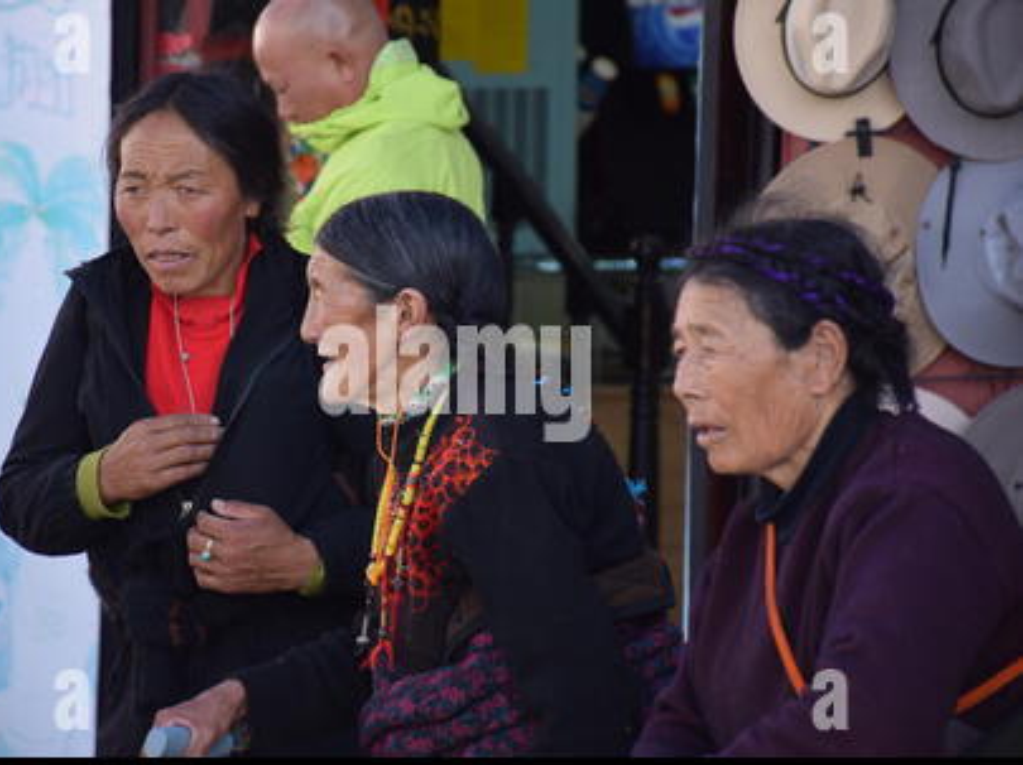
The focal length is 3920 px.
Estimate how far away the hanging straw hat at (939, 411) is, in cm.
681.0
